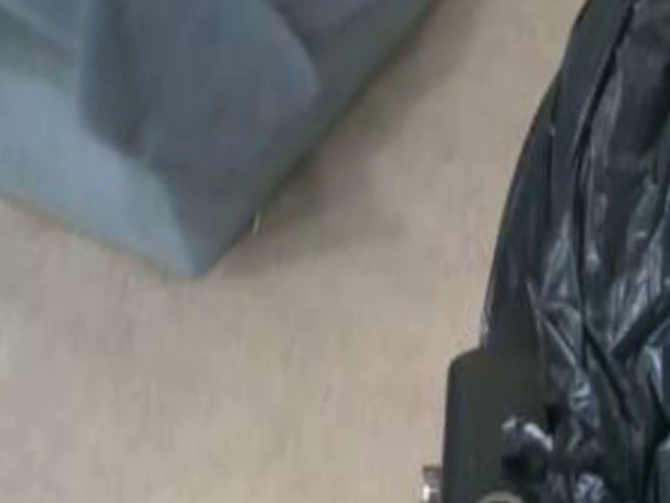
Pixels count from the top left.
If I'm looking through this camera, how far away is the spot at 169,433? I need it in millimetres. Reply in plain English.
The spot at 169,433 lies at roughly 623 millimetres from the camera.

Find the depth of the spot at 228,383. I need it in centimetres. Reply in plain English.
The spot at 228,383 sits 64.3 centimetres from the camera.

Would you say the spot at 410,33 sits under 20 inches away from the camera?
no

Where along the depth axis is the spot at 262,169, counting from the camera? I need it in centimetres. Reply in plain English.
In camera coordinates, the spot at 262,169 has a depth of 75.1 centimetres.

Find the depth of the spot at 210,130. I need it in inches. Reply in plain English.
The estimated depth of the spot at 210,130 from the camera is 23.2 inches.

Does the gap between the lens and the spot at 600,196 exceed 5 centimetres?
yes

